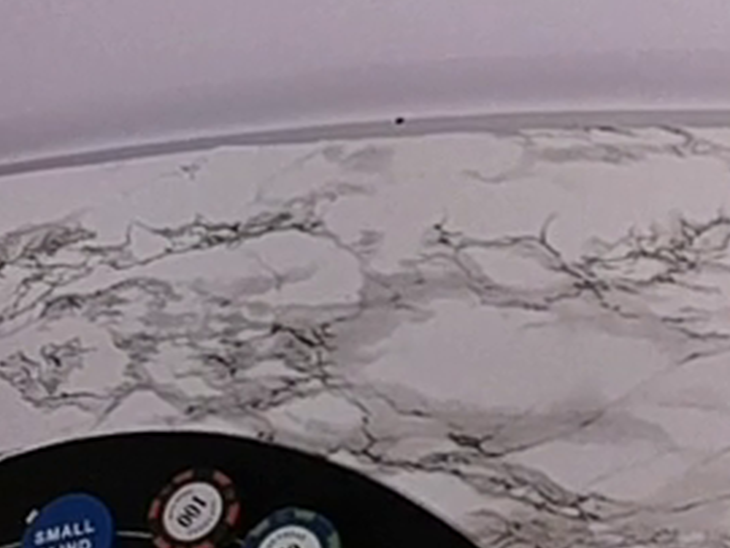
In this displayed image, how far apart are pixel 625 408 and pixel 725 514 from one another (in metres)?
0.06

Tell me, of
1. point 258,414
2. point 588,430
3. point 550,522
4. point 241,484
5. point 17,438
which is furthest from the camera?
point 17,438

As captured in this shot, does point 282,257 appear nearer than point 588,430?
No

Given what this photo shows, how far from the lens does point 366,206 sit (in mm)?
479

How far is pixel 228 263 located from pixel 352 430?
0.434ft

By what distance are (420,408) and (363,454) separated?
0.101ft

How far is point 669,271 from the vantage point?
1.309 ft

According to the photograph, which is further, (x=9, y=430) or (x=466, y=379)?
(x=9, y=430)

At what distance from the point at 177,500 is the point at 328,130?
24.5 cm

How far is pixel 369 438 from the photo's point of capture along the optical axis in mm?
383

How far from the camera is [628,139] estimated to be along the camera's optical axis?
46.2 cm

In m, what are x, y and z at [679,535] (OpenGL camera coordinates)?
(0.115, -0.093, -0.316)

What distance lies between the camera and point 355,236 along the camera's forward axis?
0.47m

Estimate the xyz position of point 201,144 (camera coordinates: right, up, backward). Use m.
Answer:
(-0.098, 0.079, -0.557)

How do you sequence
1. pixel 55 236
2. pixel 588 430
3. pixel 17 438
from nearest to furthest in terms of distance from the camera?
pixel 588 430, pixel 17 438, pixel 55 236

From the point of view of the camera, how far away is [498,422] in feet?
1.22

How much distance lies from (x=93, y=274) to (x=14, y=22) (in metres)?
0.18

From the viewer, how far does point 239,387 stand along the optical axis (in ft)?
1.38

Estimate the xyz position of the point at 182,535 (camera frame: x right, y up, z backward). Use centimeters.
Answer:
(-7.3, -10.2, -35.5)

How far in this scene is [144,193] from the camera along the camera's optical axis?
1.778 feet

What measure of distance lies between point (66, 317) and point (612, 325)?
28.4 cm

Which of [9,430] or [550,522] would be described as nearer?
[550,522]

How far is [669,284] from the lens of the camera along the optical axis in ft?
1.29
